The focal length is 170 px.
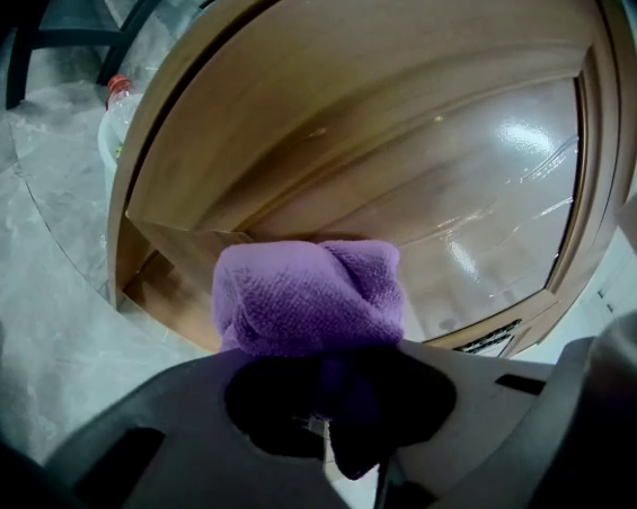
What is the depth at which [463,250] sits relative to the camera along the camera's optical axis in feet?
0.222

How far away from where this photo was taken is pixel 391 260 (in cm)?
8.1

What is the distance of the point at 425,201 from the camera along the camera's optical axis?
6.2 centimetres

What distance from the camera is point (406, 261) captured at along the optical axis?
9.4cm

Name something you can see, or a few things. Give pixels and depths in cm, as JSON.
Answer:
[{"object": "bunched purple terry cloth", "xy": [309, 296], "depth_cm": 7.8}, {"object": "glossy brown wooden cabinet door", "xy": [425, 177], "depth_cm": 6.3}]

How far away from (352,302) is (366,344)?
2.5 cm

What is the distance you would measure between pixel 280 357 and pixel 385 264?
0.232 feet

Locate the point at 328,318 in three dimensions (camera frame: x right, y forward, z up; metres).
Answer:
(0.005, 0.078, -0.030)

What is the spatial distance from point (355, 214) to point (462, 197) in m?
0.049

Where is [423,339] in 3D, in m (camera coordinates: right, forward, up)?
(0.096, 0.133, -0.081)

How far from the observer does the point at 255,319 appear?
0.252 ft

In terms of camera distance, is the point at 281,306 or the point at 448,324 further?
the point at 448,324

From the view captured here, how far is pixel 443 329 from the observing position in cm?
11.7

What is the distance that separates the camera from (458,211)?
56 millimetres

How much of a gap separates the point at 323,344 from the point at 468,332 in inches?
5.61

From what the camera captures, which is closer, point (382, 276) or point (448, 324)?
point (382, 276)

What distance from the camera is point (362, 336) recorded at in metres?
0.079
